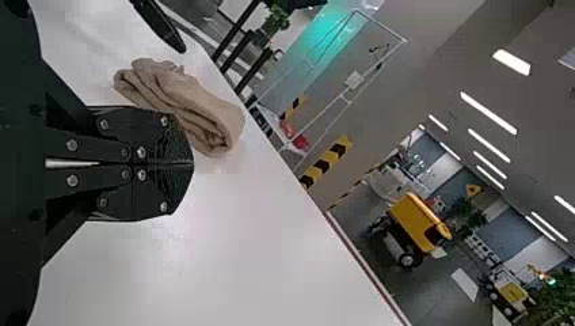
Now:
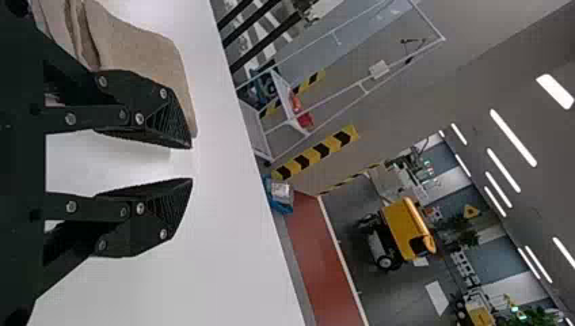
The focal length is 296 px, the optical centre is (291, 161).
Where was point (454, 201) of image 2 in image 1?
[453, 187]
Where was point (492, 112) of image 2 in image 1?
[462, 94]
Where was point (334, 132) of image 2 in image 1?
[329, 146]
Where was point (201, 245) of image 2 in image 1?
[290, 240]
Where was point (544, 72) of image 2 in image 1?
[498, 48]
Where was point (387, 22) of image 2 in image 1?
[347, 39]
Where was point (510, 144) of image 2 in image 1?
[488, 120]
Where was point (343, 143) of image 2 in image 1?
[340, 154]
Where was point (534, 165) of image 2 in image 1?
[515, 133]
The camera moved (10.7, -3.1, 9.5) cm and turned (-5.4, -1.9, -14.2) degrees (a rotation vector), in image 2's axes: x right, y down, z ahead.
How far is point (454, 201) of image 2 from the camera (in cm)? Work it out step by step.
In image 1: (453, 187)
Lens distortion: small
With the camera's turn undone = (453, 187) rotated by (5.4, 1.9, 14.2) degrees = (456, 200)
Disparity in x = 456 - 454 = 2 px, too small to triangulate
Estimated depth: about 1219.0 cm
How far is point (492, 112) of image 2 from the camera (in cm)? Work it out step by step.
In image 1: (462, 94)
Lens distortion: small
With the camera's turn undone = (462, 94) rotated by (5.4, 1.9, 14.2) degrees = (494, 110)
Disparity in x = 494 - 492 = 2 px, too small to triangulate
Estimated depth: about 552.7 cm
